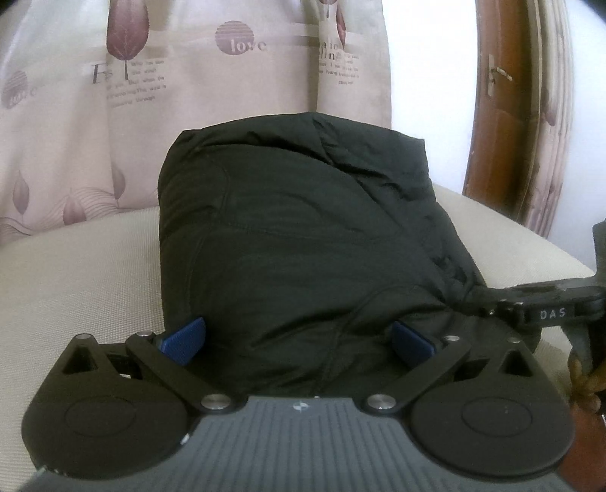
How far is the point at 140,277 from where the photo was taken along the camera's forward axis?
315mm

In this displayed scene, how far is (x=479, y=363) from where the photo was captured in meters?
0.07

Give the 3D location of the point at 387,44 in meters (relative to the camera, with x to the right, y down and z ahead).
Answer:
(0.208, -0.510, 0.522)

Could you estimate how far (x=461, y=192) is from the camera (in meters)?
0.90

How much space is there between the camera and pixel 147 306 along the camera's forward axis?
27.1 cm

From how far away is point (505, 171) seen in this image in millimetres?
988

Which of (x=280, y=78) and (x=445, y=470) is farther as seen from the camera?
(x=280, y=78)

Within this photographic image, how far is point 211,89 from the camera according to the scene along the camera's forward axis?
0.45 metres

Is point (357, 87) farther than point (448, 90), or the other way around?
point (448, 90)

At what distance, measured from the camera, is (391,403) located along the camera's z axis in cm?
5.8

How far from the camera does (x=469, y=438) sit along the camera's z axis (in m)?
0.04

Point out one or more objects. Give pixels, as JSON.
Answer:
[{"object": "dark padded jacket", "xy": [295, 242]}]

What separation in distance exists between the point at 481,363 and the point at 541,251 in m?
0.52

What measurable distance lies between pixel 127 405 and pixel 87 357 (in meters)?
0.04

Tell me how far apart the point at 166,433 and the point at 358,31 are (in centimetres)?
69.9

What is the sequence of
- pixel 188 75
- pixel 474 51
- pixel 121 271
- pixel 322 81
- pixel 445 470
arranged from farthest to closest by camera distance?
pixel 474 51
pixel 322 81
pixel 188 75
pixel 121 271
pixel 445 470

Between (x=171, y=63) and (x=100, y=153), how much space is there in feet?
0.70

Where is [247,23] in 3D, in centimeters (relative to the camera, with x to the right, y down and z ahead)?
(-10.7, -44.9, 40.4)
